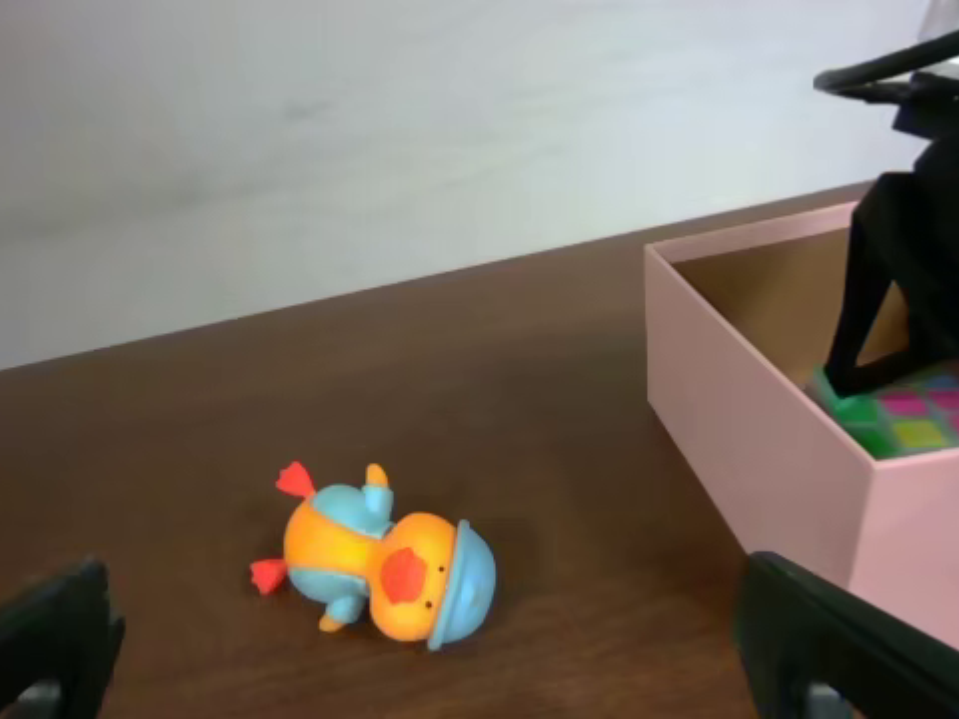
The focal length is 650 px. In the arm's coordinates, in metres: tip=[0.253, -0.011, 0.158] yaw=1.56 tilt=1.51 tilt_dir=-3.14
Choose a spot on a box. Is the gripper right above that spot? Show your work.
Box: at (930, 530)
Going straight down, the gripper lands: below the image
Error right in the image ≈ 0.138 m
Error up in the image ≈ 0.080 m
Image right, in the arm's axes = (cos(yaw), sin(yaw)) = (cos(1.56), sin(1.56)) = (0.011, 1.000)
Image up, in the arm's axes = (-sin(yaw), cos(yaw)) = (-1.000, 0.011)
Move = error right × image right + error up × image up = 0.138 × (0.011, 1.000) + 0.080 × (-1.000, 0.011) = (-0.078, 0.139) m
Target = tip + move = (0.253, -0.011) + (-0.078, 0.139) = (0.175, 0.128) m
Length of the move = √((-0.078)² + 0.139²) = 0.159 m
Lined up (within 0.02 m)? 0.159 ≥ 0.02, so no
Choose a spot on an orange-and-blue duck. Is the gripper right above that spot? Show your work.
Orange-and-blue duck: at (410, 568)
Going straight down, the gripper lands: below the image
Error right in the image ≈ -0.034 m
Error up in the image ≈ 0.125 m
Image right, in the arm's axes = (cos(yaw), sin(yaw)) = (cos(1.56), sin(1.56)) = (0.011, 1.000)
Image up, in the arm's axes = (-sin(yaw), cos(yaw)) = (-1.000, 0.011)
Move = error right × image right + error up × image up = -0.034 × (0.011, 1.000) + 0.125 × (-1.000, 0.011) = (-0.125, -0.033) m
Target = tip + move = (0.253, -0.011) + (-0.125, -0.033) = (0.128, -0.044) m
Length of the move = √((-0.125)² + (-0.033)²) = 0.129 m
Lined up (within 0.02 m)? 0.129 ≥ 0.02, so no
